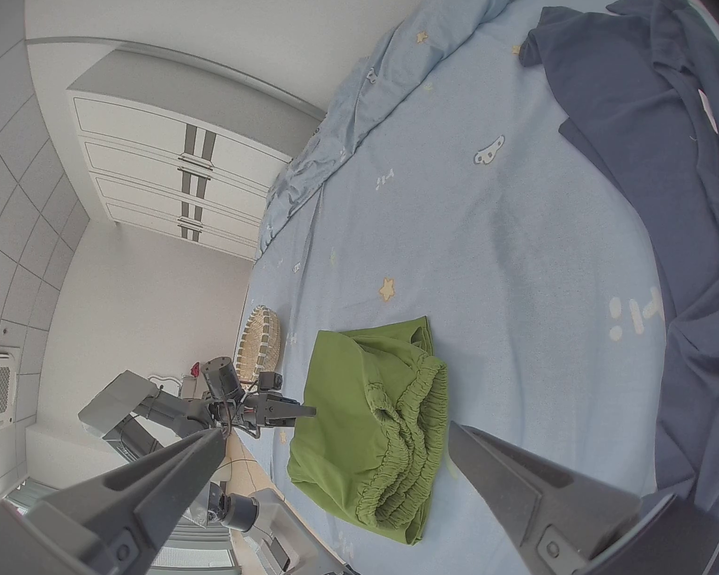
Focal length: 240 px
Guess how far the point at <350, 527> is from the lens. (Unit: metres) 0.255 m
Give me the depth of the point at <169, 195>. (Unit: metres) 1.533 m
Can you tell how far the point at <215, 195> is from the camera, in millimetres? 1599 mm
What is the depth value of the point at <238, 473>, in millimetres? 2281 mm
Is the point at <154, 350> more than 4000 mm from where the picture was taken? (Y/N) N
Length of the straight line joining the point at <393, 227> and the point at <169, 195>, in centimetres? 201.5 cm
